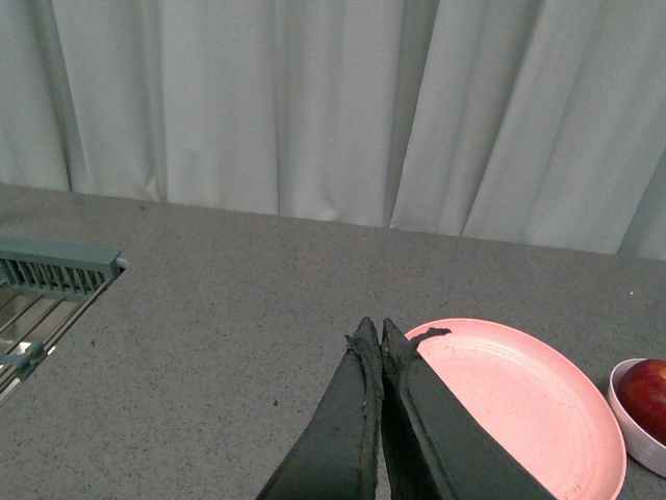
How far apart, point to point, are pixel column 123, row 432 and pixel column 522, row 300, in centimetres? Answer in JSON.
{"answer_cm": 51.7}
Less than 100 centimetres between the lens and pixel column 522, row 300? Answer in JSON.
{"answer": true}
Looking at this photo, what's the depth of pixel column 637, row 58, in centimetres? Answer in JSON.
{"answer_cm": 55.2}
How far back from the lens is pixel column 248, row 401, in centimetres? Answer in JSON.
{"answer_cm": 41.6}
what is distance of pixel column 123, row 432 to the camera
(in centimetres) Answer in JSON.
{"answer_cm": 38.1}
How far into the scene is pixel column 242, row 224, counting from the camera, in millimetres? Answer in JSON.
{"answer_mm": 706}
